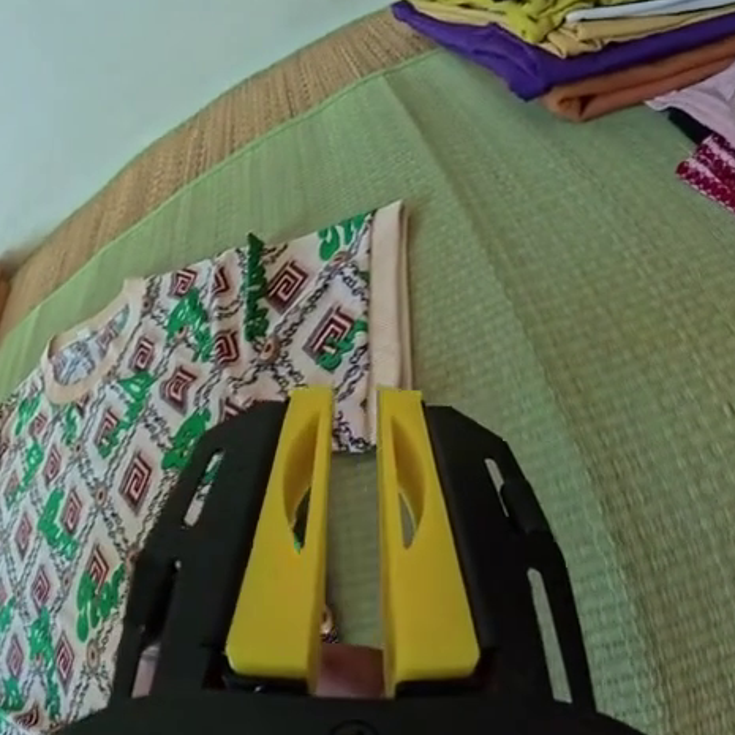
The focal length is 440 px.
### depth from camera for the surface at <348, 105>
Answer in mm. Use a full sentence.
Seen from the camera, the surface at <348, 105> lies at a depth of 426 millimetres.

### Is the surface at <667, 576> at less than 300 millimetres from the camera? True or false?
True.

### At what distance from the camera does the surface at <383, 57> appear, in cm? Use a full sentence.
From the viewpoint of this photo, the surface at <383, 57> is 46.5 centimetres away.

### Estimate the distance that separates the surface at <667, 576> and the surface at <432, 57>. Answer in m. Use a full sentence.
As the crow flies, the surface at <667, 576> to the surface at <432, 57> is 0.502 metres.

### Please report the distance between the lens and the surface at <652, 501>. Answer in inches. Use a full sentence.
The camera sees the surface at <652, 501> at a depth of 6.2 inches.

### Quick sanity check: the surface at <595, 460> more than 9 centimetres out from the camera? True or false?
True.

